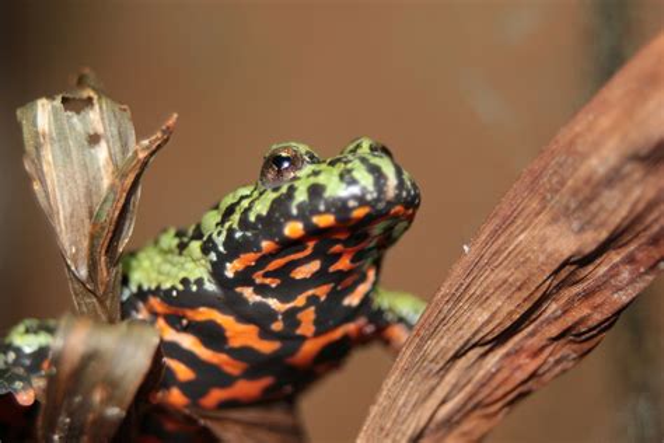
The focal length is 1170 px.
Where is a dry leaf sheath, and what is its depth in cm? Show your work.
Position in the image: (88, 185)
Opposite edges: (83, 76), (102, 317)
Span in pixels = √((102 − 83)² + (317 − 76)²) = 242 px
Physical span ≈ 2.8 cm
Depth = focal length × physical span / span in pixels = 1170 × 2.8 / 242 = 13.5 cm
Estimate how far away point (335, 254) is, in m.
0.147
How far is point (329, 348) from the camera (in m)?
0.167
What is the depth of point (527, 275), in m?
0.123
